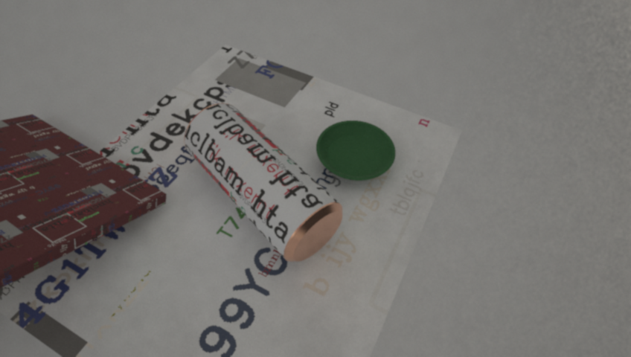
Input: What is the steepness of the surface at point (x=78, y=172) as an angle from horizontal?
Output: 26 deg
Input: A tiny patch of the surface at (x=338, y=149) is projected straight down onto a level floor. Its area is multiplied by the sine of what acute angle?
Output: 90 deg
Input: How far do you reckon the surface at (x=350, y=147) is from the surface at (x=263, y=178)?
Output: 11.1 centimetres
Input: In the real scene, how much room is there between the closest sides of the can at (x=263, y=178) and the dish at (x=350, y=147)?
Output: 2.9 centimetres
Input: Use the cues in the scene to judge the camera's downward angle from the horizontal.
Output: 53 deg
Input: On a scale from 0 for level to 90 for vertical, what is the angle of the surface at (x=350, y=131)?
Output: 40 deg
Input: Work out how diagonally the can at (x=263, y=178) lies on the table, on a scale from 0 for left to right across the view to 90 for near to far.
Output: 48 deg
